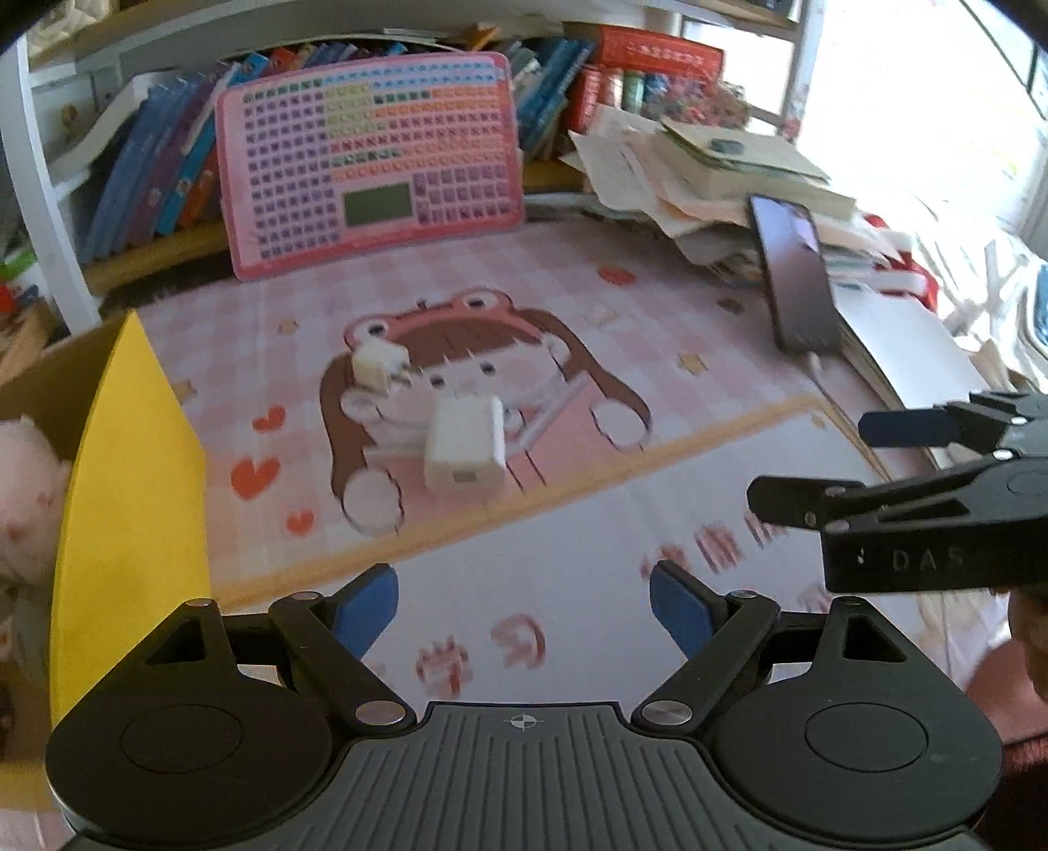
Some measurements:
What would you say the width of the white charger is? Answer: 1.7 inches
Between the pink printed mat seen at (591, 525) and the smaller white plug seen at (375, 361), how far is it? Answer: 6.7 inches
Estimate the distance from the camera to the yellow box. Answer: 6.0 inches
